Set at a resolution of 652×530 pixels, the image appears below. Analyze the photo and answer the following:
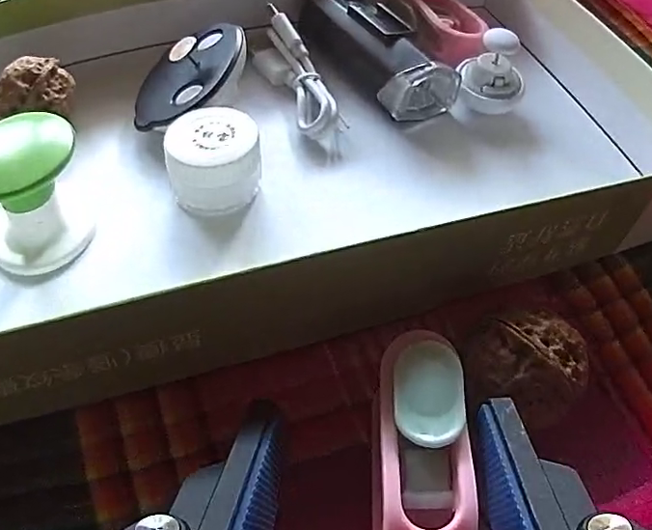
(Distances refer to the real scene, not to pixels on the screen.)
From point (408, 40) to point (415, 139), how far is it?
3.5 cm

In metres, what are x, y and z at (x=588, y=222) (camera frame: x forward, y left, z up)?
(0.141, -0.067, 0.011)

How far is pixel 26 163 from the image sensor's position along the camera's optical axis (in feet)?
0.430

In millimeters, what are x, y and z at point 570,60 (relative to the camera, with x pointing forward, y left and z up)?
(208, -94, 80)

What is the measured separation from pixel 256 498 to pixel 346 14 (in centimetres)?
16.8

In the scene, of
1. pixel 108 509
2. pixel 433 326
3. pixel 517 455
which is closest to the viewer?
pixel 517 455

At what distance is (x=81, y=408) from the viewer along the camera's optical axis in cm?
12.9

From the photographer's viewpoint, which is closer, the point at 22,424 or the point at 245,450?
the point at 245,450

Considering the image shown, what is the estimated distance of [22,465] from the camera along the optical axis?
4.70 inches

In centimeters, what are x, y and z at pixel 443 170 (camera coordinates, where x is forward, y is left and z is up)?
(18.2, -3.6, 3.0)

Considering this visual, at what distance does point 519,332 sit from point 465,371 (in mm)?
14

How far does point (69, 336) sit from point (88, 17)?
5.62 inches

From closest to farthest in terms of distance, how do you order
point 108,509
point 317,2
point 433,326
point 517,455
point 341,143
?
1. point 517,455
2. point 108,509
3. point 433,326
4. point 341,143
5. point 317,2

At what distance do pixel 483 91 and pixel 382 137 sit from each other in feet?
0.128

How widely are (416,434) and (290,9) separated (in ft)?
0.587

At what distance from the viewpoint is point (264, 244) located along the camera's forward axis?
16.0cm

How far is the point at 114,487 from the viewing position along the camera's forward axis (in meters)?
0.119

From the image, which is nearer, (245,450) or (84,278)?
(245,450)

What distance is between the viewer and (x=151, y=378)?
12.7 cm

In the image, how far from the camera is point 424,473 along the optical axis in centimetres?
10.6

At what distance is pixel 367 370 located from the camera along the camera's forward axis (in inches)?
5.52

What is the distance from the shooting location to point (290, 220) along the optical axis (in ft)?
0.543

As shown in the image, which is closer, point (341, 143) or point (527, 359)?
point (527, 359)
